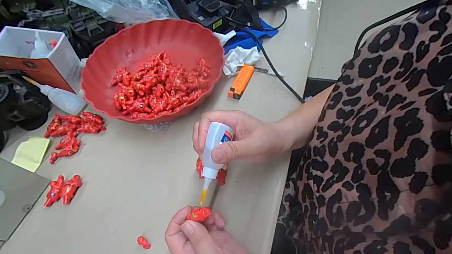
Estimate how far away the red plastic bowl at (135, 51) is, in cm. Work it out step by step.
Endpoints: (81, 73), (221, 73)
Actual size ≈ 26.5 cm
Size in the image = 221 - 81 = 140 px
Focal length ≈ 220 px
Distance = focal length · actual size / size in the image = 220 · 26.5 / 140 = 41.6 cm
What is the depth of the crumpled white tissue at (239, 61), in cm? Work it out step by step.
Endpoints: (223, 72), (260, 52)
Actual size ≈ 8.1 cm
Size in the image = √((260 - 223)² + (72 - 52)²) = 42 px
Distance = focal length · actual size / size in the image = 220 · 8.1 / 42 = 42.4 cm
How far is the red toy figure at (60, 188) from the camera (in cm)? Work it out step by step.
Endpoints: (44, 206), (80, 176)
Actual size ≈ 6.7 cm
Size in the image = √((80 - 44)² + (206 - 176)²) = 47 px
Distance = focal length · actual size / size in the image = 220 · 6.7 / 47 = 31.4 cm
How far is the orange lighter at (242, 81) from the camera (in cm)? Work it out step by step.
Endpoints: (250, 65), (232, 98)
Actual size ≈ 7.0 cm
Size in the image = √((250 - 232)² + (98 - 65)²) = 38 px
Distance = focal length · actual size / size in the image = 220 · 7.0 / 38 = 40.5 cm
